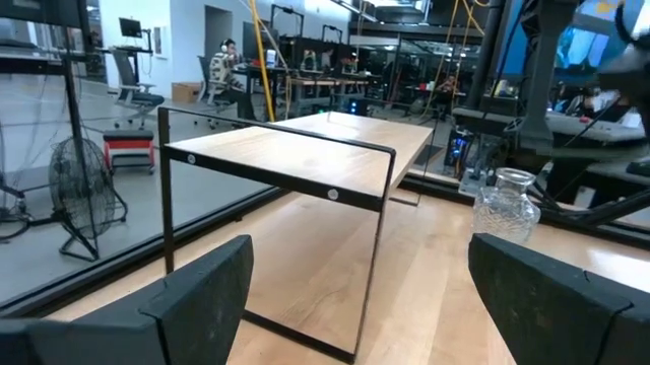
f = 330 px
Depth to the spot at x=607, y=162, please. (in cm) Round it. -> about 83 centimetres
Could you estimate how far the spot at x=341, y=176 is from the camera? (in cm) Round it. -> about 25 centimetres
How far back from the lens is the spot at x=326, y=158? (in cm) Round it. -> about 29 centimetres
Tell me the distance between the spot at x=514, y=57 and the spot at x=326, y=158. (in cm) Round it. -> about 91 centimetres
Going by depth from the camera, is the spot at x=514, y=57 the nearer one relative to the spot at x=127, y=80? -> yes
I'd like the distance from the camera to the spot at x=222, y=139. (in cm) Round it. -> about 32 centimetres
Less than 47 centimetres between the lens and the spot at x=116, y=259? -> yes
